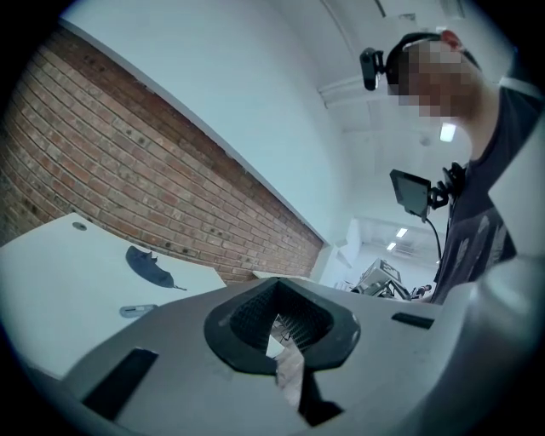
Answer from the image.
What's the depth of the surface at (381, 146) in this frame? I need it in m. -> Around 1.55 metres.
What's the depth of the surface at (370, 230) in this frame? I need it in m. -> Around 4.10 metres.
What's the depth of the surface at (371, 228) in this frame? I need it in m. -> Around 4.00 metres.
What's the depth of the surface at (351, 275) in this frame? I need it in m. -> Around 4.62 metres.
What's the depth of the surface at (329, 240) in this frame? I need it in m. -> Around 1.97 metres.
